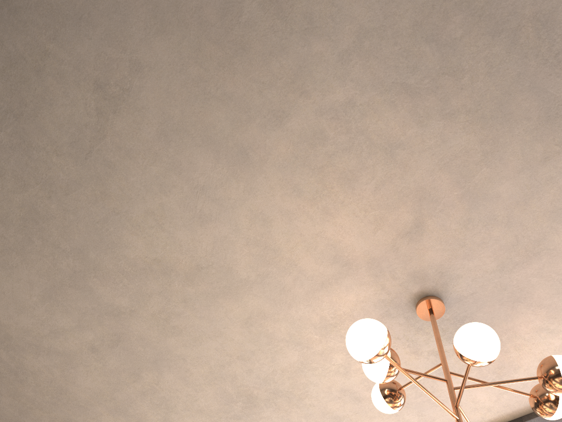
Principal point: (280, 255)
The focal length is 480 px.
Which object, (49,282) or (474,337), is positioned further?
(49,282)

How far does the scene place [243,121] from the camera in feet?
8.25

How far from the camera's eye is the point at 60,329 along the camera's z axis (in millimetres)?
3429

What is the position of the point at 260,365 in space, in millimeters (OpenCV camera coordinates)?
(-140, 768, 3398)

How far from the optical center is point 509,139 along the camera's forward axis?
2420 millimetres

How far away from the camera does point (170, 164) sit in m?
2.69

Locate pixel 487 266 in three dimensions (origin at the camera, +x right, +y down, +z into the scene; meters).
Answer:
(1.20, 0.07, 2.80)

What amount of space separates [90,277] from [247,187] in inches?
49.4

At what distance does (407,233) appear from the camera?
9.03 ft

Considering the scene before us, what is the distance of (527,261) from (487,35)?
1.26 m

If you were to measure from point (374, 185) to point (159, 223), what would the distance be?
127 cm

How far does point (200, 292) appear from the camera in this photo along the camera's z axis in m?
3.12

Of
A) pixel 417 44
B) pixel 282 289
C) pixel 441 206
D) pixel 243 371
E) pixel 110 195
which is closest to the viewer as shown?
pixel 417 44

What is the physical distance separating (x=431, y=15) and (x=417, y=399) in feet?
8.01

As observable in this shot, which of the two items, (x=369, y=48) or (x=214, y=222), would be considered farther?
(x=214, y=222)

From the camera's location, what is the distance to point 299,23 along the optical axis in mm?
2250

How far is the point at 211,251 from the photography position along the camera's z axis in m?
2.95

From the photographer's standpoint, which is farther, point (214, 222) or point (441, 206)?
point (214, 222)

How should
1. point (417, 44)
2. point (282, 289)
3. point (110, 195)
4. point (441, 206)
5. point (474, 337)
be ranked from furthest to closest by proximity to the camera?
point (282, 289) > point (110, 195) > point (441, 206) > point (417, 44) > point (474, 337)

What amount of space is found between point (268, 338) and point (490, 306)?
1417mm

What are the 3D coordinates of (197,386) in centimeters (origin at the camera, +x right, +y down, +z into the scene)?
(-61, 97, 358)

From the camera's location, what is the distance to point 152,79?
2456 millimetres

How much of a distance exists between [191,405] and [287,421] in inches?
29.2
